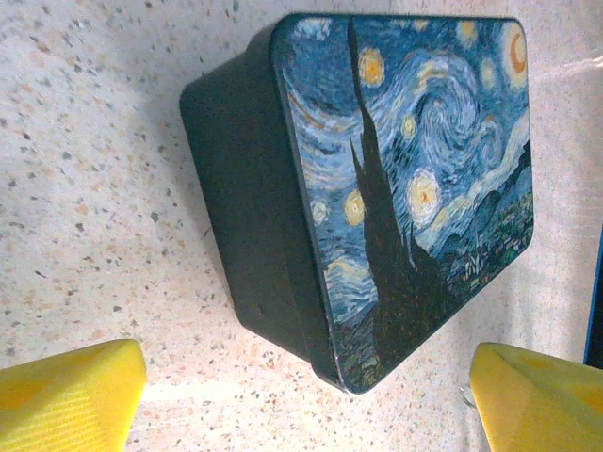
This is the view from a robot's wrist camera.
Please identify which of pixel [303, 253] and pixel [524, 336] is nearest the camera. Return JSON.
=> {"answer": "pixel [303, 253]"}
Tell me how far into the scene pixel [171, 420] sits, measured from the camera. Give it in meters. A rough figure will do. Return JSON.
=> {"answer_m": 0.16}
What is the direct line distance between pixel [171, 420] and pixel [304, 98]? Give it in meters. A rough figure will do. Return JSON.
=> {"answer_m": 0.15}
Looking at this photo, what's the depth of pixel [304, 98]? Give it in meters. A rough figure will do. Return JSON.
=> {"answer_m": 0.11}
What's the as-the-crow-flies distance from pixel [305, 212] to pixel [524, 336]? Give it in meters. A rough figure will do. Return JSON.
=> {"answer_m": 0.43}
what is distance between pixel [394, 286] and pixel [303, 253]
Give it in meters. A rough figure will do. Return JSON.
=> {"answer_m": 0.04}
Which object lies further away from the lens, pixel [394, 286] or pixel [305, 212]? Return JSON.
=> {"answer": "pixel [394, 286]"}
From the camera, how far is pixel [414, 297]? Give it in meters. A rough figure will do. Return JSON.
=> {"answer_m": 0.15}
